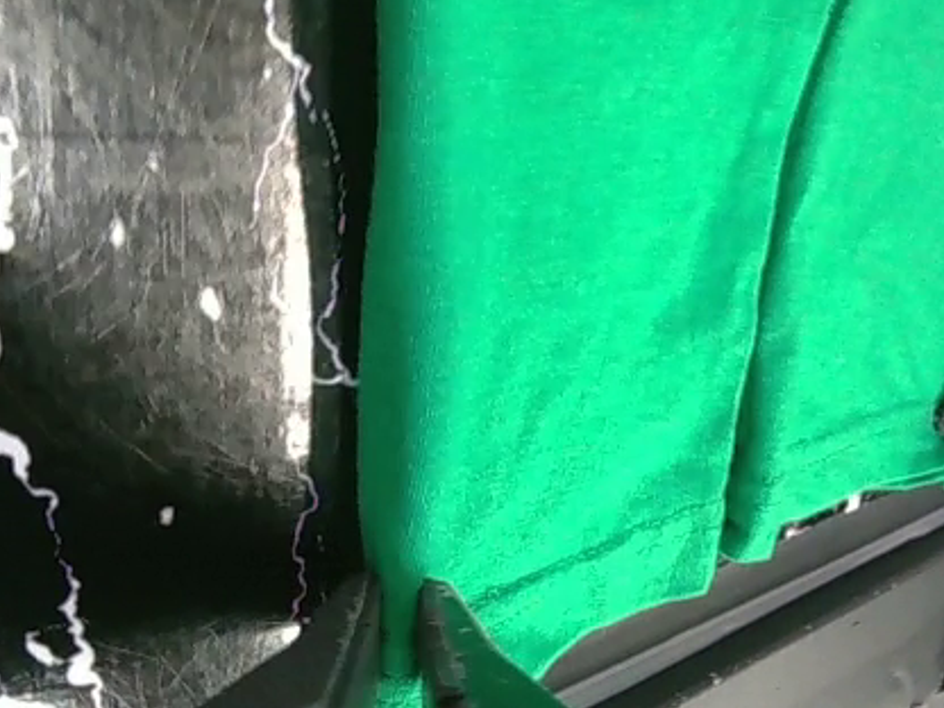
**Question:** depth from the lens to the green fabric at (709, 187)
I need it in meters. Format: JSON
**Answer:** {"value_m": 0.159}

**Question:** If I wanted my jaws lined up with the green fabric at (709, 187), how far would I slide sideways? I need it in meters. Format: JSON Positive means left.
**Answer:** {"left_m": -0.057}

